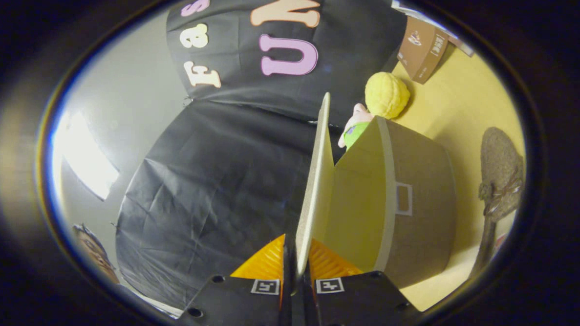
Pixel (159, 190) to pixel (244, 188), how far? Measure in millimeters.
about 593mm
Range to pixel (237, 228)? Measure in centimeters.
about 66.1cm
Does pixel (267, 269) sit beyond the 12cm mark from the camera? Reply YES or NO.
NO
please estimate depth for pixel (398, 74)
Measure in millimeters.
about 373mm
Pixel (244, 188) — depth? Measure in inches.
about 30.5in
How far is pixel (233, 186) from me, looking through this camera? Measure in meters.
about 0.779m
